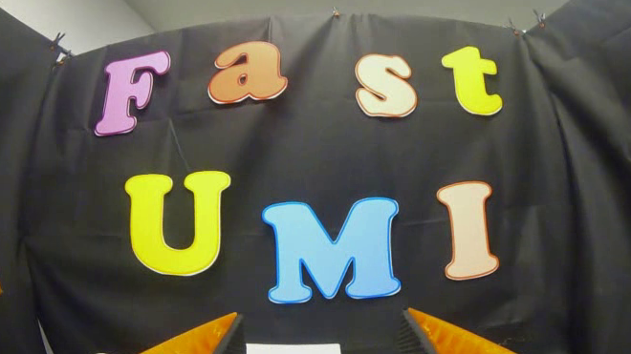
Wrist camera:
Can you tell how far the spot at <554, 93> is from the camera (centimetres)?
~76.7 cm
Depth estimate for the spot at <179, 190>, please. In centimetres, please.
~77.0 cm
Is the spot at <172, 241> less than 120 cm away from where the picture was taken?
Yes
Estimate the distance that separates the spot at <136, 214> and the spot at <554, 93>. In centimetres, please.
~139.1 cm
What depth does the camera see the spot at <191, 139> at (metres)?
~0.795 m
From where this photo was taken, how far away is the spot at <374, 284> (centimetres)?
~75.5 cm
